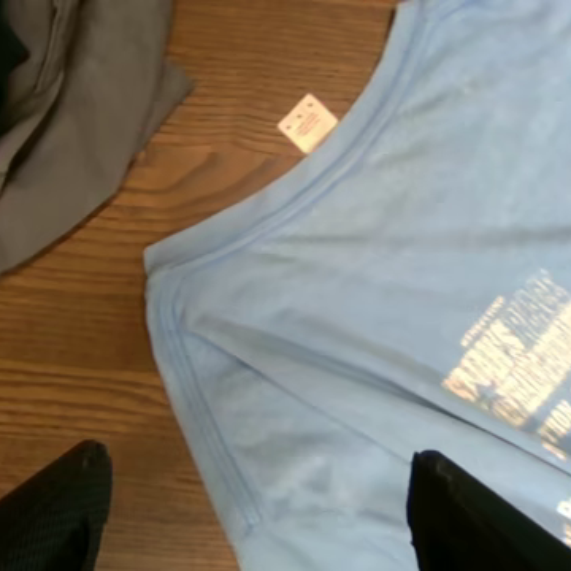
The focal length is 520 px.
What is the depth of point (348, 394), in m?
0.280
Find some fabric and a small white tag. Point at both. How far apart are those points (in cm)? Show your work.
Fabric: pixel (478, 294), depth: about 28.4 cm
Small white tag: pixel (310, 124), depth: about 28.3 cm
Gap across the image: about 13.2 cm
Depth gap = 28.4 - 28.3 = 0.1 cm
Straight-line distance = sqrt(gap across the image^2 + depth gap^2) = sqrt(13.2^2 + 0.1^2) = 13.2 cm
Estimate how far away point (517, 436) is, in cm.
28.3
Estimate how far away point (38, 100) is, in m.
0.217
